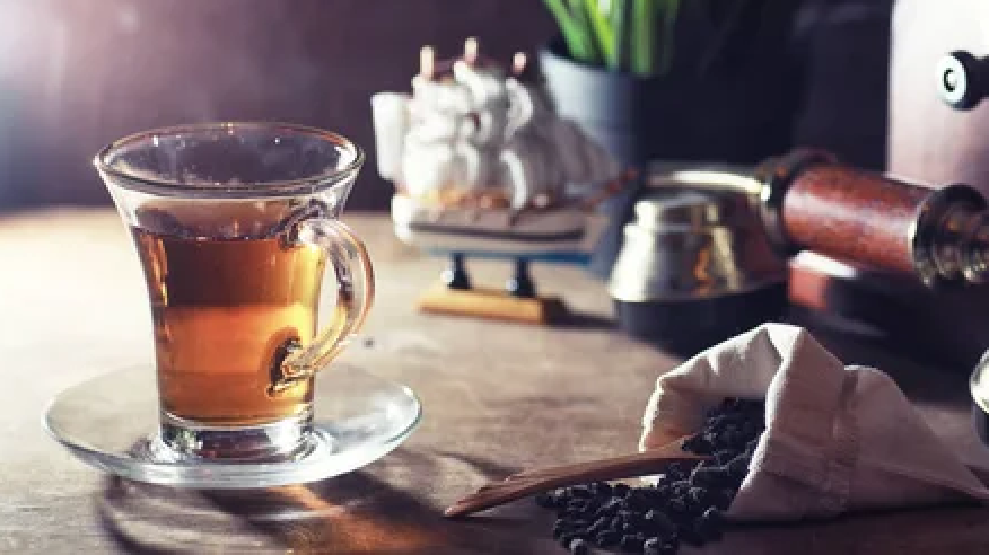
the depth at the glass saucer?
Around 117 centimetres.

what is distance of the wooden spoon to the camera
Around 115 centimetres.

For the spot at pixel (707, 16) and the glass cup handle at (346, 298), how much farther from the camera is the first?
Around 24 centimetres.

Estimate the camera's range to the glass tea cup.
Around 116 centimetres.

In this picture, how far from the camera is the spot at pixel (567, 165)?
Around 134 centimetres.

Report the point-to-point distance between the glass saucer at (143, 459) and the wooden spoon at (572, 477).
Around 15 centimetres.

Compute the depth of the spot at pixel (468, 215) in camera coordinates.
Around 134 centimetres.

